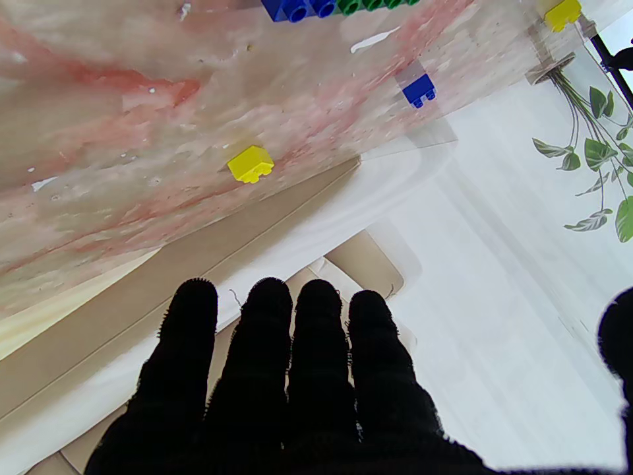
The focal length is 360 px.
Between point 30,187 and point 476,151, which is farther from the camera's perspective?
point 476,151

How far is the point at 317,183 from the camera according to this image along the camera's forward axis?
605 mm

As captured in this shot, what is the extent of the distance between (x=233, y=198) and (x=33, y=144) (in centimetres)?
28.7

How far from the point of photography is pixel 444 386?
0.583 metres

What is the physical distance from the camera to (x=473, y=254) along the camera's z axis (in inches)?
26.55

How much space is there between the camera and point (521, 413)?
2.011 feet

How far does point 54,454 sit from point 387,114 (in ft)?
1.871

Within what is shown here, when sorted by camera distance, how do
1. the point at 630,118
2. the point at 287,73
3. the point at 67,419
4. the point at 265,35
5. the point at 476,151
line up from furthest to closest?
the point at 630,118 > the point at 476,151 > the point at 67,419 > the point at 287,73 > the point at 265,35

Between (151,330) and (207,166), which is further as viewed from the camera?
(151,330)

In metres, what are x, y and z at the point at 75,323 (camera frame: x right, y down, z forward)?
(-0.302, 0.108, 0.454)

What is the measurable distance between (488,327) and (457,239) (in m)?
0.166

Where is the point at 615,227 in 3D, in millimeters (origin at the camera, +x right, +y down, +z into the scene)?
(684, -22, 807)

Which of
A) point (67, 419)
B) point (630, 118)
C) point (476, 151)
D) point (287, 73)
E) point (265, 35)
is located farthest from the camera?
point (630, 118)

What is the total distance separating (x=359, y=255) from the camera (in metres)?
0.606

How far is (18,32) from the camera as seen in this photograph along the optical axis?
122 millimetres

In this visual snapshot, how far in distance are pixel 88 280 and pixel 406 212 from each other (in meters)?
0.504

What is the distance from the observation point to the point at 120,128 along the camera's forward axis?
20.2 cm

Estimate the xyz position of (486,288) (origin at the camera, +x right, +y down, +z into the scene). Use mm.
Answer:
(316, 94, 663)

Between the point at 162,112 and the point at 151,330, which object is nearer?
the point at 162,112

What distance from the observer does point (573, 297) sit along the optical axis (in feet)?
2.353

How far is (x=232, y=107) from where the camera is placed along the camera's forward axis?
24.5 centimetres

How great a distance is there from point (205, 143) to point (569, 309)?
0.760m

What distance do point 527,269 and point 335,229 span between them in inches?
16.04
